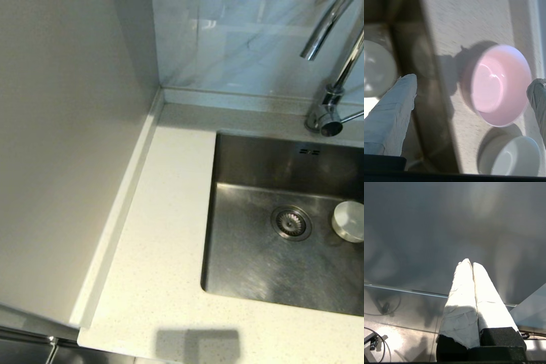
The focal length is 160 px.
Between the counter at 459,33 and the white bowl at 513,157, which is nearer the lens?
counter
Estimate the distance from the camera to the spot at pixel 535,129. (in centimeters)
34.6
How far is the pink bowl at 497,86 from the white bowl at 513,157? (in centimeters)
15.1
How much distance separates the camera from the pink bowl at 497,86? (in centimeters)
30.5
